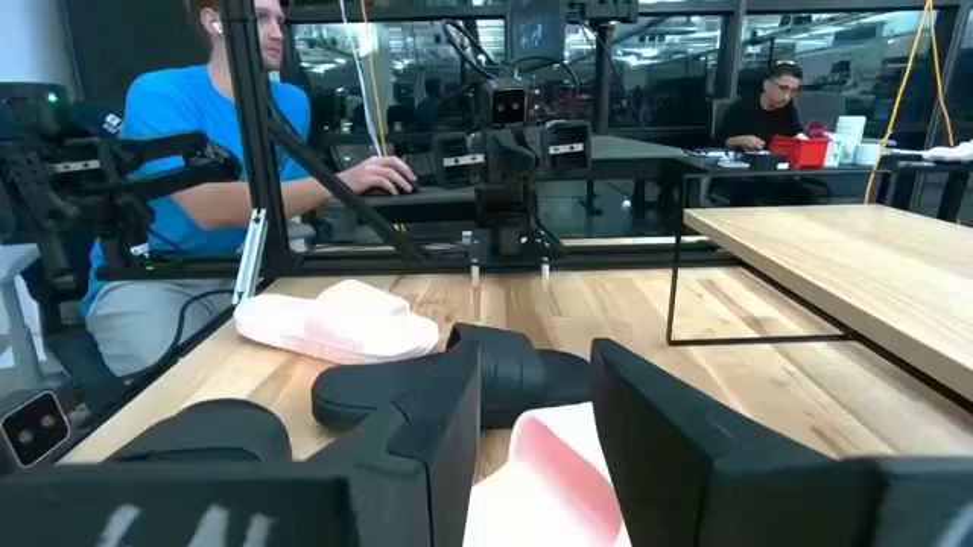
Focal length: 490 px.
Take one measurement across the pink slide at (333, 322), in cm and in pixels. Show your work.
Actual span ≈ 23.2 cm
Edges: (236, 322), (434, 322)
Span in the image = 434 − 236 = 198 px
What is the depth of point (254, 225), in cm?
71.0
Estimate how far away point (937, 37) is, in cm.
335.8
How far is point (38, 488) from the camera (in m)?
0.036
